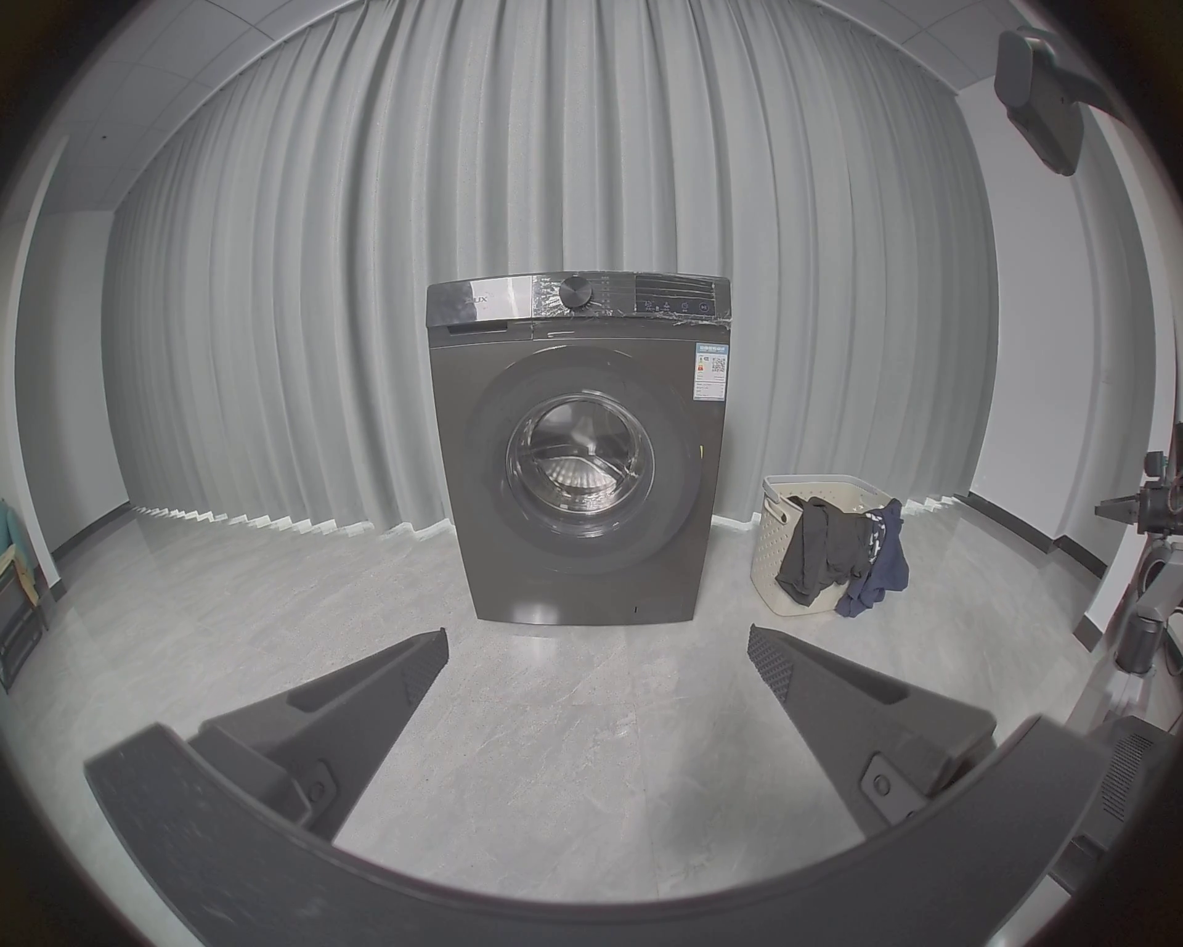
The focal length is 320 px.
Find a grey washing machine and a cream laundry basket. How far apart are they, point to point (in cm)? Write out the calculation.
Grey washing machine: at (581, 389), depth ≈ 57.5 cm
Cream laundry basket: at (852, 494), depth ≈ 87.4 cm
Gap across the image ≈ 90.5 cm
Depth gap = 87.4 - 57.5 = 29.9 cm
Total distance = √(gap across the image² + depth gap²) = √(90.5² + 29.9²) = 95.3 cm
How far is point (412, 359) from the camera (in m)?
1.086
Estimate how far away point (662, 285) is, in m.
0.527
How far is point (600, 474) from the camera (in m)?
0.676
